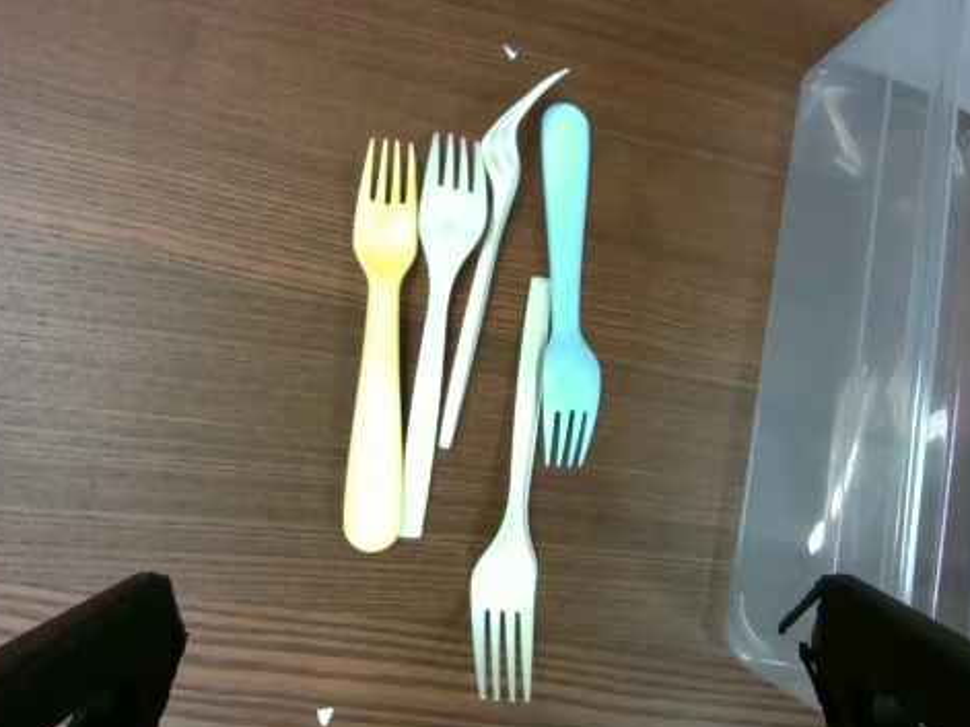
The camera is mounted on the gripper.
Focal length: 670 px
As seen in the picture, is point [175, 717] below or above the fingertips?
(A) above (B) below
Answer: B
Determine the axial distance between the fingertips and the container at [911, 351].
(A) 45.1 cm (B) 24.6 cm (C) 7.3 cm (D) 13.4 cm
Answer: D
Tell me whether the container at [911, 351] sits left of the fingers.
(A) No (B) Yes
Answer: A
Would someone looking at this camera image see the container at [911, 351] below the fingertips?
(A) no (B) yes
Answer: A
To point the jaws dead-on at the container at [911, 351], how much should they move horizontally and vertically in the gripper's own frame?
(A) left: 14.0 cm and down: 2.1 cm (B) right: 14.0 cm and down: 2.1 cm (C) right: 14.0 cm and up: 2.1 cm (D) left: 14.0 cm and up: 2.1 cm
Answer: B
